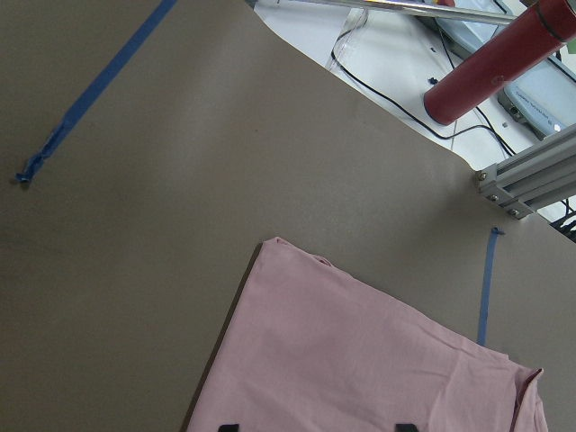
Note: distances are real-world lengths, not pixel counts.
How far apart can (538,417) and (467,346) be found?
101mm

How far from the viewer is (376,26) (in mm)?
672

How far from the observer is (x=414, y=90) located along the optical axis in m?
0.658

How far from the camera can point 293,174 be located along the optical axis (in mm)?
368

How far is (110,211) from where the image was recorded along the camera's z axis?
288 mm

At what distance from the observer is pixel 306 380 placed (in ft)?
1.007

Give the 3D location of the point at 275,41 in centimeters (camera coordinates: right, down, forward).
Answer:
(-1.3, -17.4, 41.3)

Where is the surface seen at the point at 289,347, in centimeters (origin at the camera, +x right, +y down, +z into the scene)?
(0.1, 9.6, 30.9)

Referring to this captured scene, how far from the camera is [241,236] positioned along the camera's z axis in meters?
0.325

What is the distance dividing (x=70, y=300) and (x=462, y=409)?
322mm

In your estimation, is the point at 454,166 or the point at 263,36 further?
the point at 454,166

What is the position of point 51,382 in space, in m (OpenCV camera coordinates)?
(-0.136, 0.095, 0.240)

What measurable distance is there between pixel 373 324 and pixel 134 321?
0.621 ft

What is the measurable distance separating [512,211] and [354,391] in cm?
28.7

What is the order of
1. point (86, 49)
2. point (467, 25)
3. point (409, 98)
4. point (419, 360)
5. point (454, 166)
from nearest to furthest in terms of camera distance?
point (86, 49) → point (419, 360) → point (454, 166) → point (409, 98) → point (467, 25)

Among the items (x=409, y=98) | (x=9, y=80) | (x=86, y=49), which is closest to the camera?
(x=9, y=80)

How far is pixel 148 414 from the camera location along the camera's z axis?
0.255m

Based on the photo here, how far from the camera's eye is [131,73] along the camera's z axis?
332 mm

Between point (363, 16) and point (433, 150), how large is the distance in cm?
32.1

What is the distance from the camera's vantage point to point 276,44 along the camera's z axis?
413 mm

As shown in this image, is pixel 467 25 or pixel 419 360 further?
pixel 467 25

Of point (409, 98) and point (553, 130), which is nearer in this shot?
point (409, 98)

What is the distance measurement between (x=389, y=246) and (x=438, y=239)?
65 mm
